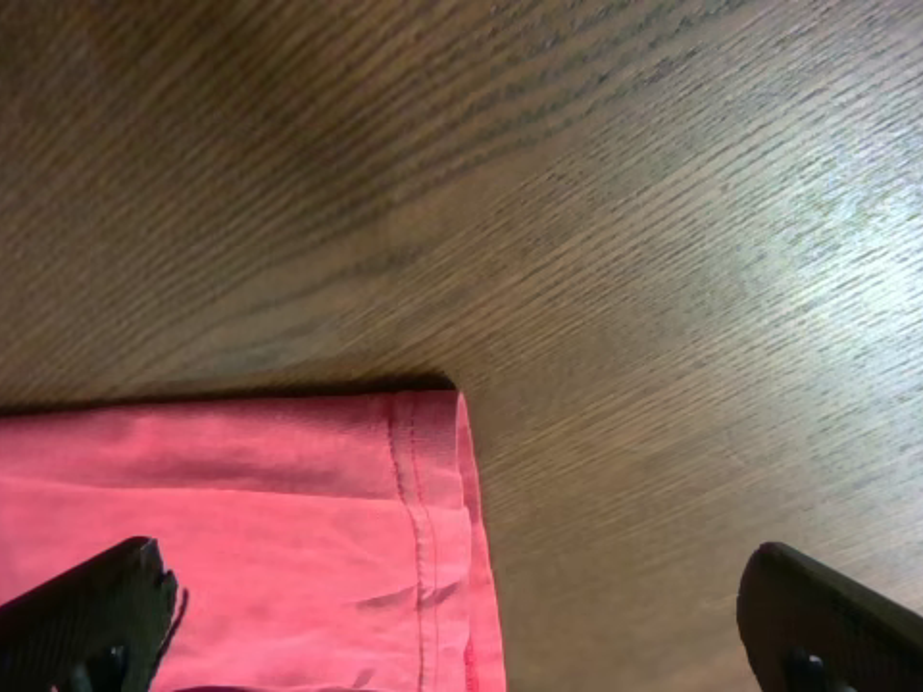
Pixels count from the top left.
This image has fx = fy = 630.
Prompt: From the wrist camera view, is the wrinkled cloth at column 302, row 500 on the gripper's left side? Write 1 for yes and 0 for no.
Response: 1

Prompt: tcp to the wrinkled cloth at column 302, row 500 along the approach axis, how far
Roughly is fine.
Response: Something like 9 centimeters.

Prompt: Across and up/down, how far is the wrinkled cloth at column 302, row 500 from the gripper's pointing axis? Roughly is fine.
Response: Go 5 centimeters to the left and 6 centimeters down.

